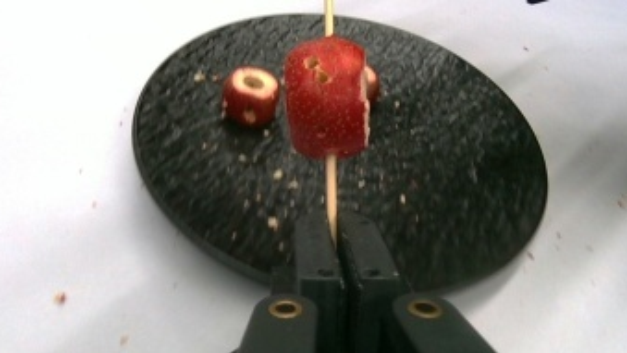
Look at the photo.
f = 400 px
<question>Which side of the black plate located at (444, 180) is the red hawthorn-like fruit located at (326, 104) on in the image, left or right?</question>
<answer>Left</answer>
<question>To get to the black plate located at (444, 180), which way along the depth axis does the red hawthorn-like fruit located at (326, 104) move, closer to the camera or farther from it?</question>
<answer>Farther</answer>
<question>Is the red hawthorn-like fruit located at (326, 104) more than 3.8 cm wide? Answer yes or no.</question>
<answer>No</answer>
